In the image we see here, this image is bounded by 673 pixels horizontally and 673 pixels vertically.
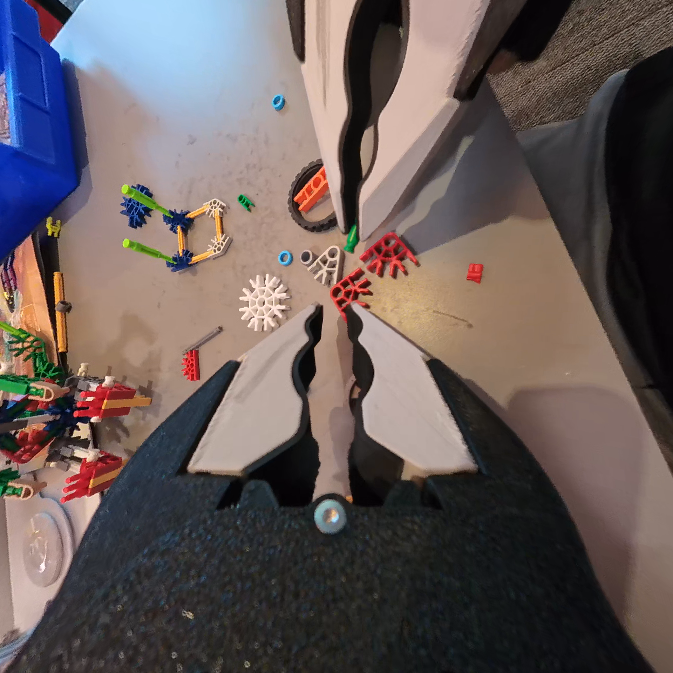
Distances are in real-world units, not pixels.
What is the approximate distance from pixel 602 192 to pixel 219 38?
1.025ft

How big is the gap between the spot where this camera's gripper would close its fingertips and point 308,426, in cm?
8.4

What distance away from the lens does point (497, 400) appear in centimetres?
13.5

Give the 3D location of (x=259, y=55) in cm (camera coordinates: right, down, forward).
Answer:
(-5.7, -20.9, 21.0)

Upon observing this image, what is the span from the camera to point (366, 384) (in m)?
0.104

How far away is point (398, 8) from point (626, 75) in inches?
8.07

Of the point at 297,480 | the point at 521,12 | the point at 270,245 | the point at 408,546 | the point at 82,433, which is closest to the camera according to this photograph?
the point at 408,546

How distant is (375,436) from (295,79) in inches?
9.50

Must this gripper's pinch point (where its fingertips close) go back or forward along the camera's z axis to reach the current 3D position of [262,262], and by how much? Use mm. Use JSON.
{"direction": "forward", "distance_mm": 45}

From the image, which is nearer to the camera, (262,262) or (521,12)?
(521,12)

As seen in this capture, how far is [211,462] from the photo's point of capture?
0.064 m

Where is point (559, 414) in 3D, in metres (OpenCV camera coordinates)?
(0.099, 0.035, 0.125)

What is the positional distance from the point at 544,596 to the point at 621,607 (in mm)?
129

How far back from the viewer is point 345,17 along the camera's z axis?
0.091 meters

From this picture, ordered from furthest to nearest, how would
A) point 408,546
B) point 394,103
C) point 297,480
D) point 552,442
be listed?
1. point 297,480
2. point 552,442
3. point 394,103
4. point 408,546

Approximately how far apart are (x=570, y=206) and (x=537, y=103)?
0.868 m

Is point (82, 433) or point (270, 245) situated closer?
point (270, 245)

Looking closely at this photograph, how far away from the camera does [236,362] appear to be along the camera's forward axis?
0.312 feet

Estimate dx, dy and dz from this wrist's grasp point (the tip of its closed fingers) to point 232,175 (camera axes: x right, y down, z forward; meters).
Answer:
(-0.079, -0.106, 0.062)

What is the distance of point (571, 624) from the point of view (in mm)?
40

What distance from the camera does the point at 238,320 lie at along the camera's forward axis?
20.1 cm

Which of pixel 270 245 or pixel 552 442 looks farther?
pixel 270 245

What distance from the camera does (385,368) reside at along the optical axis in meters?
0.092

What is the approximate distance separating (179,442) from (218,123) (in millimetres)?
253

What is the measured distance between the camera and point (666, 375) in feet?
0.555

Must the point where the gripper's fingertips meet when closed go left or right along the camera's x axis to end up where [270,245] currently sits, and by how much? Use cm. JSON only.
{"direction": "left", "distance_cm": 4.6}

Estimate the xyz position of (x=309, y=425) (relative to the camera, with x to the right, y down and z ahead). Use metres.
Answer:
(-0.007, 0.024, 0.078)
